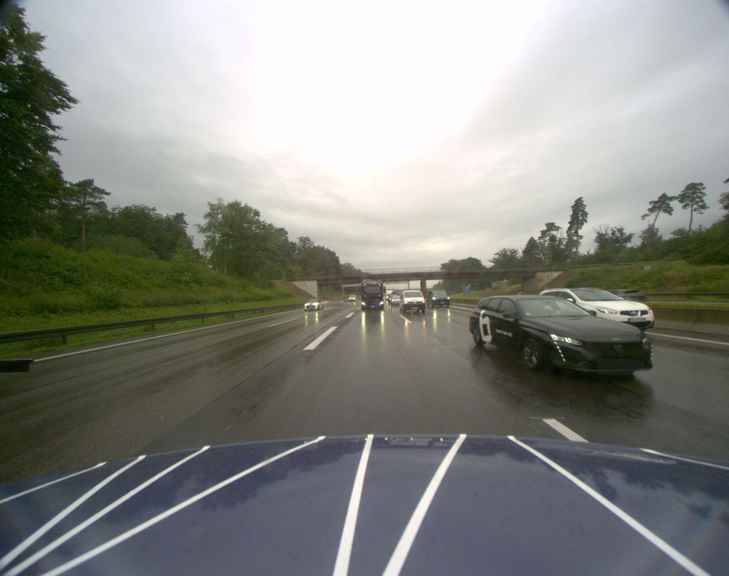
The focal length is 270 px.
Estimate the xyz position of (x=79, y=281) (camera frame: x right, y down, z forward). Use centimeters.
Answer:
(-1696, -36, 1685)

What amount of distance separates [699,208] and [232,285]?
352ft

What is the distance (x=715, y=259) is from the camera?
35557 mm

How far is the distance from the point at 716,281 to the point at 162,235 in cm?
10493

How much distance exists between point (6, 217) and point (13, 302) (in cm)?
608

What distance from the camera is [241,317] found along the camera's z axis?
23078mm

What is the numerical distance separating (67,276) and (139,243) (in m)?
56.3

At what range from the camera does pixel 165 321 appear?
15.2 metres

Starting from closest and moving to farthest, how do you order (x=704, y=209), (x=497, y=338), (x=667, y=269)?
(x=497, y=338)
(x=667, y=269)
(x=704, y=209)

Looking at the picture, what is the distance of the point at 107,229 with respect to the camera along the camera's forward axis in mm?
80362

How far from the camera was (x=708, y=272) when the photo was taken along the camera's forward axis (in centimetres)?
2980

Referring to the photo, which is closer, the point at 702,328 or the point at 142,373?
the point at 142,373

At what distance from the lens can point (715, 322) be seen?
7989 millimetres

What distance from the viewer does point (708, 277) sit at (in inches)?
1166

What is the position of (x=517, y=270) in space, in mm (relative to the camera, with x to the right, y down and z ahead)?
(33365, -3811, 58551)

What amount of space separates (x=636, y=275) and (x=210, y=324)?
53.9m

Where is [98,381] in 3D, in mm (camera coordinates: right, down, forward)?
(-5771, 2043, 6045)

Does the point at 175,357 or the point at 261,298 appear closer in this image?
the point at 175,357

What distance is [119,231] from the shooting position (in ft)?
227

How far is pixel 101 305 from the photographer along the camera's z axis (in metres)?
14.9

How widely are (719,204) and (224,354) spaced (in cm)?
6397

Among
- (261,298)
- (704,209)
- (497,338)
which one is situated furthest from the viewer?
(704,209)
